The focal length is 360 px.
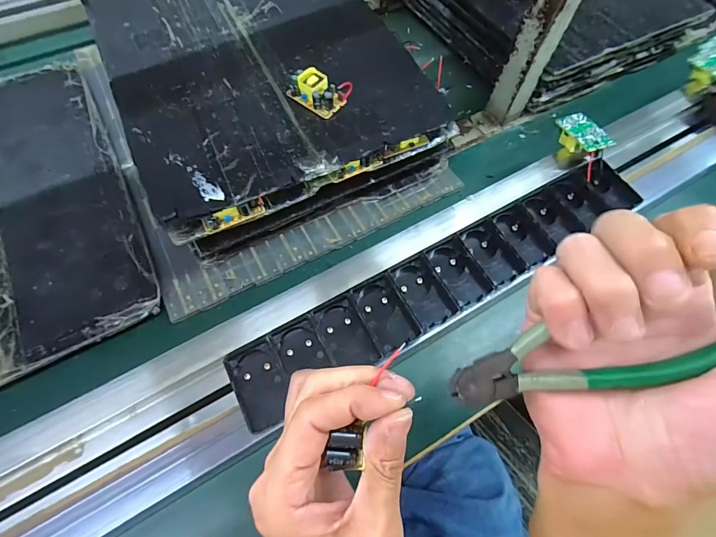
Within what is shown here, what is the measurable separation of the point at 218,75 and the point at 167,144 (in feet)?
0.38

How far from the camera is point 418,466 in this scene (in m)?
0.47

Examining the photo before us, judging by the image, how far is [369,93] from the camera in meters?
0.43

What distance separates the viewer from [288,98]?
1.388 feet

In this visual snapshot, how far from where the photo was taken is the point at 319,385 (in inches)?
7.84

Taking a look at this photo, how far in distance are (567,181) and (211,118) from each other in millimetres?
418

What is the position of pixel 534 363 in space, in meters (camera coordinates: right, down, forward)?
(0.090, 0.049, 0.185)

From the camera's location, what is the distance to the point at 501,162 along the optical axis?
517mm

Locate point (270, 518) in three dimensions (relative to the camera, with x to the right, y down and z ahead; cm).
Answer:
(-4.2, 12.1, 17.5)

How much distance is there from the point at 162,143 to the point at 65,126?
236mm

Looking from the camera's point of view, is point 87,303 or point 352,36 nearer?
point 87,303

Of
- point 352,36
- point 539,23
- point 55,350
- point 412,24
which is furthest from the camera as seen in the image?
point 412,24

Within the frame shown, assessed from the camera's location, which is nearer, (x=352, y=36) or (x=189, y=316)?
(x=189, y=316)

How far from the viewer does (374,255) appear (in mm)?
384

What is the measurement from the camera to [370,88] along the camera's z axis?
1.414 feet

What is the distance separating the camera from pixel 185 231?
379 mm

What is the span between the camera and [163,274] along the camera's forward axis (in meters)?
0.43

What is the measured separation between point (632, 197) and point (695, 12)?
0.40 metres

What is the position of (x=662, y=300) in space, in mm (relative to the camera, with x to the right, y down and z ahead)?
(122, 13, 144)

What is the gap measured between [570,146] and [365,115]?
0.25 metres

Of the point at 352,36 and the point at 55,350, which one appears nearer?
the point at 55,350

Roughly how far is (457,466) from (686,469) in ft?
1.14

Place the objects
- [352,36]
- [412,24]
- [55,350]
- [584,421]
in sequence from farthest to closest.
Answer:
[412,24] > [352,36] > [55,350] > [584,421]
